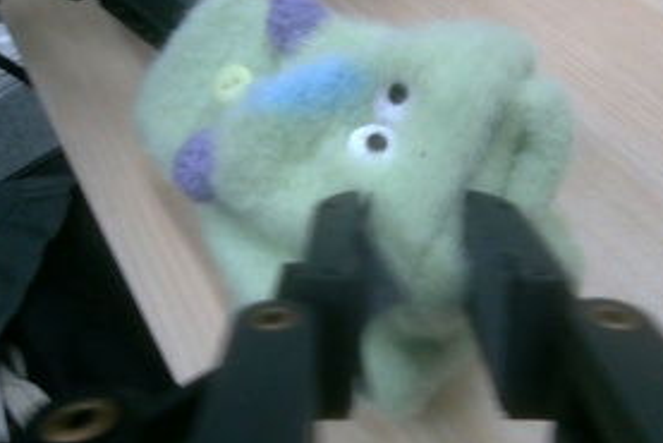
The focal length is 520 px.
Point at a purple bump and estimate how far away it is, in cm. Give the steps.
Position in the image: (197, 156)
Edges: (193, 137), (193, 199)
Apparent size = 199 - 137 = 62 px
Actual size ≈ 1.3 cm
Depth = focal length × actual size / apparent size = 520 × 1.3 / 62 = 10.9 cm
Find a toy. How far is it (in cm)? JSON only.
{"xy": [309, 104], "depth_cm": 9.6}
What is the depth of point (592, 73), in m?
0.166
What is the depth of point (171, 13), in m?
0.146
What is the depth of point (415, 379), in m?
0.091
